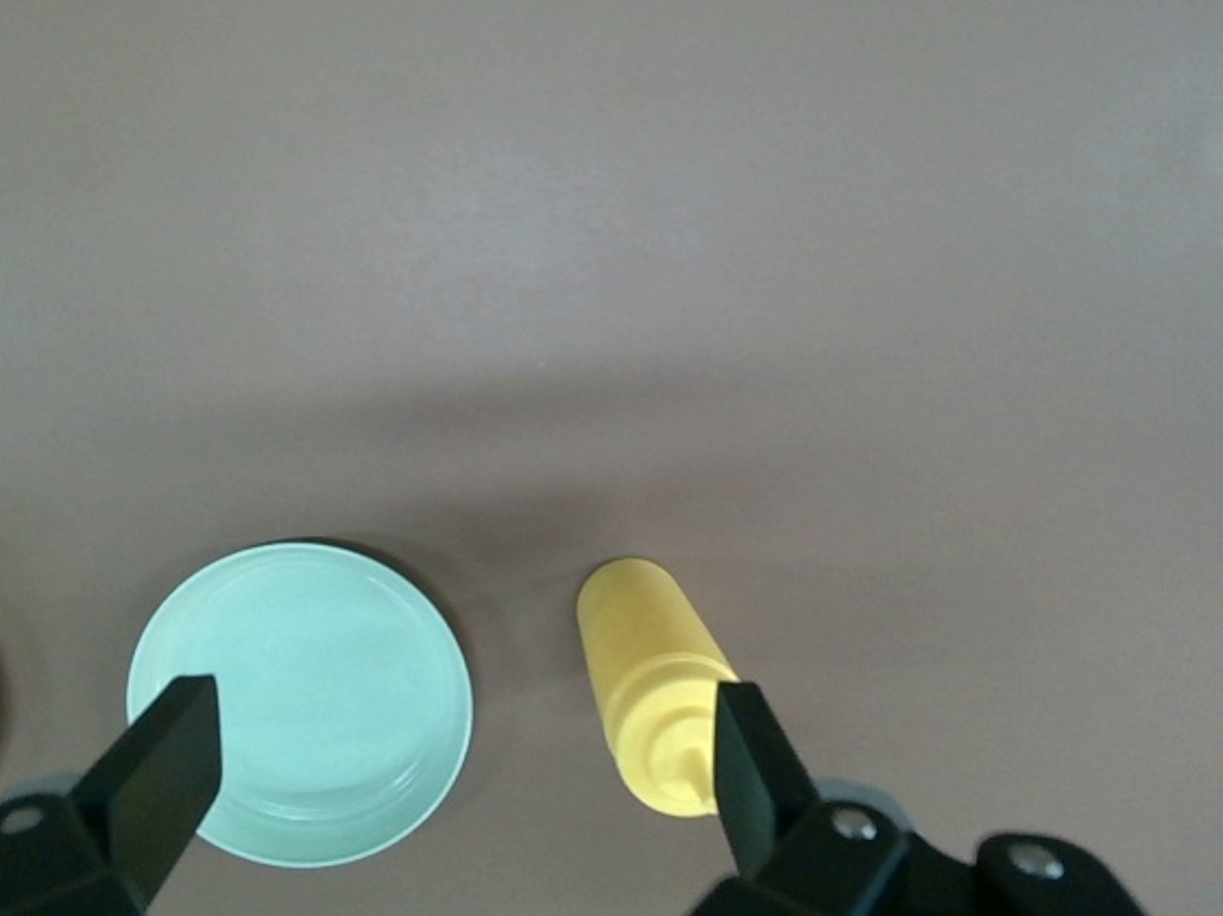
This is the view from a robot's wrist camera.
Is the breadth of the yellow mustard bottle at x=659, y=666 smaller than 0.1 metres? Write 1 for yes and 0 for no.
1

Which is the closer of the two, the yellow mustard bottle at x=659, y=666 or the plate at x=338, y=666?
yellow mustard bottle

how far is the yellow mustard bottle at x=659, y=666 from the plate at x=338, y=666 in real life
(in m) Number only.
0.222

